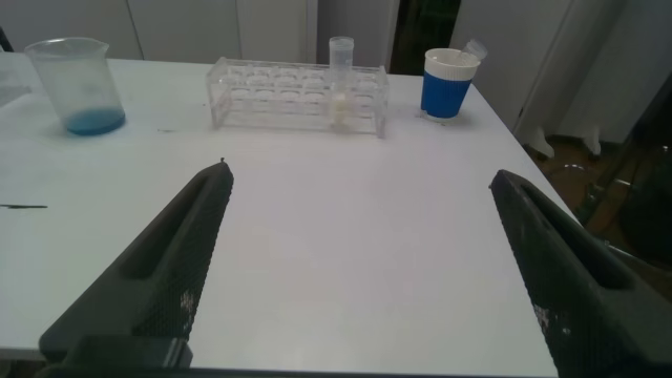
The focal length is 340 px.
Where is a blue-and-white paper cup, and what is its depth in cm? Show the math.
Location: (452, 67)
Opposite edges: (447, 118), (453, 49)
Size in pixels = sqrt((453 - 447)^2 + (118 - 49)^2) = 69 px
Actual size ≈ 10.2 cm
Distance from the camera = focal length * actual size / size in pixels = 340 * 10.2 / 69 = 50.3 cm
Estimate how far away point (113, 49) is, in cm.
130.3
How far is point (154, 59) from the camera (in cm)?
134.8
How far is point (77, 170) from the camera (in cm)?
39.1
